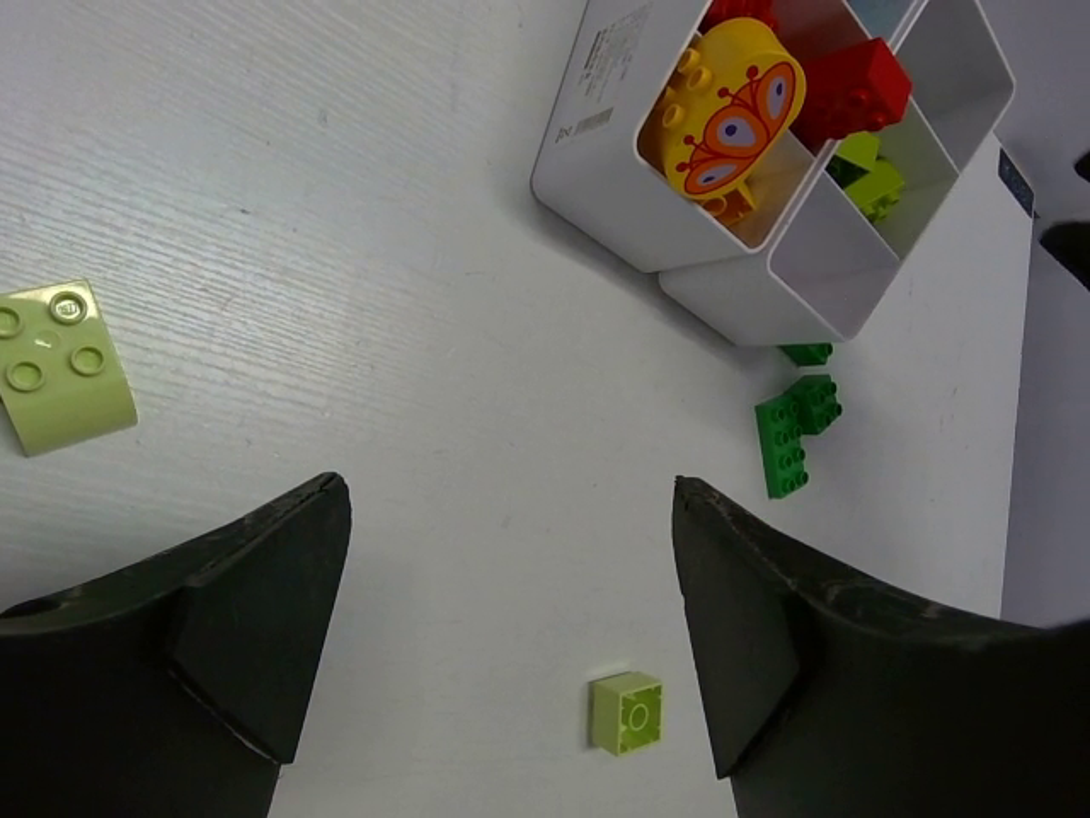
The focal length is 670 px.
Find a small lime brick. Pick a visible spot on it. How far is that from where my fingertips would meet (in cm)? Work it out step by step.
Where the fingertips would meet: pixel (508, 490), depth ≈ 14.9 cm
Small lime brick: pixel (625, 702), depth ≈ 33.9 cm
Ahead = object depth − fingertip depth = 33.9 − 14.9 = 19.0 cm
Right of the fingertips ≈ 5.3 cm
Down from the fingertips ≈ 13.0 cm
Straight-line distance = √(ahead² + right² + down²) = √(19.0² + 5.3² + 13.0²) = 23.6 cm
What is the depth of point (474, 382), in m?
0.307
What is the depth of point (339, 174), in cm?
26.8
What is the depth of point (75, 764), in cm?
6.4
